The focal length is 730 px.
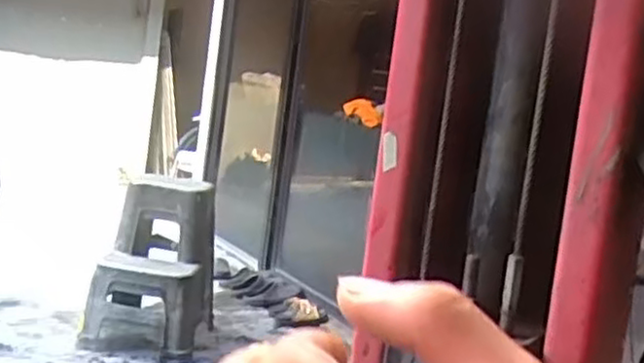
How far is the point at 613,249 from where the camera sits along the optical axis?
2.577ft

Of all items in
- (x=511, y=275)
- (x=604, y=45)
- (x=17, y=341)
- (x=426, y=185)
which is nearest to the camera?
(x=604, y=45)

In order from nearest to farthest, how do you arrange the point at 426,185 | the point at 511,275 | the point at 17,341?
the point at 511,275 < the point at 426,185 < the point at 17,341

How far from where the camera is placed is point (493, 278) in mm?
818

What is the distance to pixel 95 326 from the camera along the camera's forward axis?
2556 millimetres

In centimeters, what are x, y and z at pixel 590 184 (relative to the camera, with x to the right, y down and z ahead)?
(26.9, 0.2, 74.8)

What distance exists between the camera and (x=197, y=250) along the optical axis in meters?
2.761

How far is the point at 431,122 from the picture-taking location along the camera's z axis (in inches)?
34.35

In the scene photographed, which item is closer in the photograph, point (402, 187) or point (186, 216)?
point (402, 187)

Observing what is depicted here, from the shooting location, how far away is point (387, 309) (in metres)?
0.208

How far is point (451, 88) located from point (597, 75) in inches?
6.58

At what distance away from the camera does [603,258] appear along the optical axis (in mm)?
765

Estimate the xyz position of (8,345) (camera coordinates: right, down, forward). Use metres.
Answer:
(-1.079, 0.563, 2.515)

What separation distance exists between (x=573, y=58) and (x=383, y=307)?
64.8 cm

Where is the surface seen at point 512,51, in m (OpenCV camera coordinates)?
(0.212, -0.146, 0.816)

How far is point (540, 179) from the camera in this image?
798 millimetres

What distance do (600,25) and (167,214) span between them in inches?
86.14

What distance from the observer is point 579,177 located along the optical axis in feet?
2.495

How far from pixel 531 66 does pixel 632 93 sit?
0.371ft

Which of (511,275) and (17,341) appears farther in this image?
(17,341)

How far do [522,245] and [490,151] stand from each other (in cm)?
11.1

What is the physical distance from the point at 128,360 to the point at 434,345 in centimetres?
254.0

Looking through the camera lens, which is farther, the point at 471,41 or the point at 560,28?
the point at 471,41
